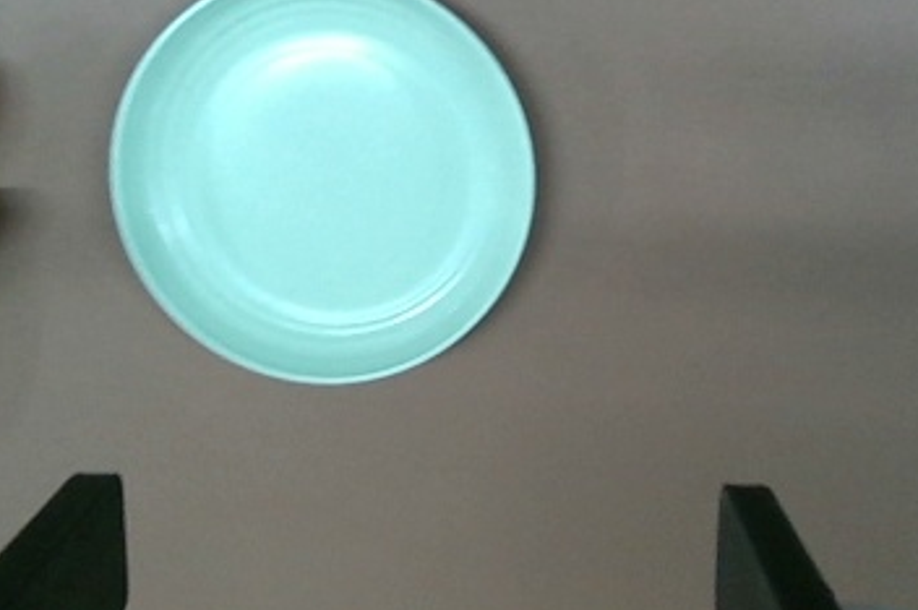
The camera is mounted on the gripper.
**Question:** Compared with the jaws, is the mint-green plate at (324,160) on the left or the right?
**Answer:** left

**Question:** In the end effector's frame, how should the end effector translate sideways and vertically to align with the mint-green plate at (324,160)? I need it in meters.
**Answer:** left 0.068; up 0.032

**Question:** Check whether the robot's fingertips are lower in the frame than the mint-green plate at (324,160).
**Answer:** yes

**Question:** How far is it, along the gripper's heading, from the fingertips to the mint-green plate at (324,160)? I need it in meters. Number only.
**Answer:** 0.331

